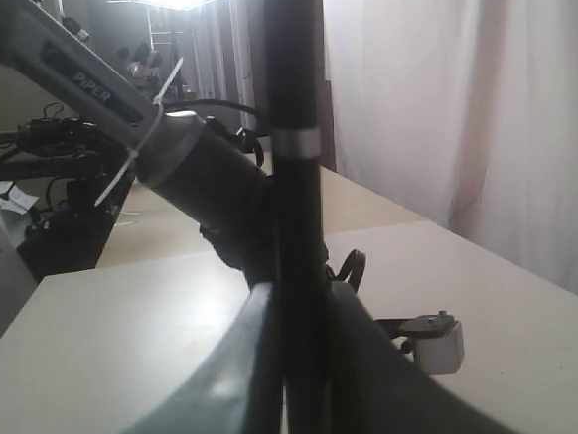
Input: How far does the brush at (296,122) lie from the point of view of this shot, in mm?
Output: 92 millimetres
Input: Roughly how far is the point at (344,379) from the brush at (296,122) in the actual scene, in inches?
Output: 1.8 inches
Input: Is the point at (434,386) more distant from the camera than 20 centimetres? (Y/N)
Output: N
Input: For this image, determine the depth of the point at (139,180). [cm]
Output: 34.6 centimetres
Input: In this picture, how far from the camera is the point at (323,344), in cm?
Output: 10.6 centimetres
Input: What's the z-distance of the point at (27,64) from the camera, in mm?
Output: 301 millimetres
